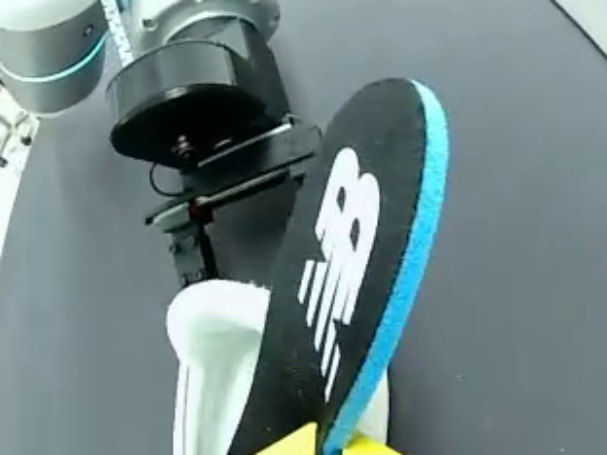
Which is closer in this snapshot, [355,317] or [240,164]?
[355,317]

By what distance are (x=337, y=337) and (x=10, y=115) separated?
3025 millimetres

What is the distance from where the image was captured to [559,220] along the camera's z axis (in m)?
0.23

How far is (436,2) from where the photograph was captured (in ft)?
1.22

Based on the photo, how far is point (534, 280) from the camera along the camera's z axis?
0.22 metres

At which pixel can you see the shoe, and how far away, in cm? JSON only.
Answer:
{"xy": [207, 382], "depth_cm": 16.5}

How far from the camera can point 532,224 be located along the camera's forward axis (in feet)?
0.78

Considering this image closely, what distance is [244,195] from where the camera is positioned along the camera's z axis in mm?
237

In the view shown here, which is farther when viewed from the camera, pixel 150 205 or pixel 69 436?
pixel 150 205

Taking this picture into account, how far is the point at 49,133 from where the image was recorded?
47.2 cm

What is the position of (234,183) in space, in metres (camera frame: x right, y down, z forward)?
(-0.037, -0.024, 0.217)

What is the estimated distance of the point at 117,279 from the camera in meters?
0.31

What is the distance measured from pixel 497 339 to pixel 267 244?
16.3cm

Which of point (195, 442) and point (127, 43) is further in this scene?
point (127, 43)

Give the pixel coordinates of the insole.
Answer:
(351, 253)

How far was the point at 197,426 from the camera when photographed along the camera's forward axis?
0.516ft

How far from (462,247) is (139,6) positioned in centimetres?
25.4

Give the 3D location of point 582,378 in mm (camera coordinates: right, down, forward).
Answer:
(162, 84, 185)

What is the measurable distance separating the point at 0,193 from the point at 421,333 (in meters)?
2.54
